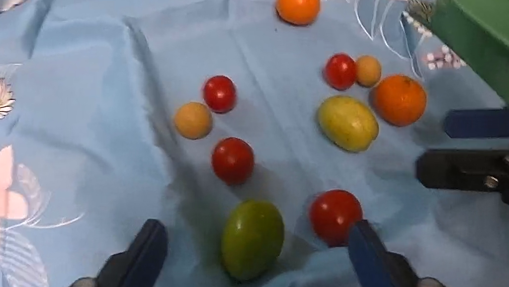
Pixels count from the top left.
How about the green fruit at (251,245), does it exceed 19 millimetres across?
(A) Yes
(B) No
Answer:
A
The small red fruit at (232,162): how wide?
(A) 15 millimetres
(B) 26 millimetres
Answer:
B
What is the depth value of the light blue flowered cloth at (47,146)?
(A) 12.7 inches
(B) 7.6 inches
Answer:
B
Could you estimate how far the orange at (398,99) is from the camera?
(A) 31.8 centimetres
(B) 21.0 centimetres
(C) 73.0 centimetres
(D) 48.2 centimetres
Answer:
B
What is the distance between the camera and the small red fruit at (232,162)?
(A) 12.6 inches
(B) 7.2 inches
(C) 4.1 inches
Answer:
B
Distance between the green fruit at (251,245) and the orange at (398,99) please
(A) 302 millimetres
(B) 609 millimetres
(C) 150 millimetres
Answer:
C
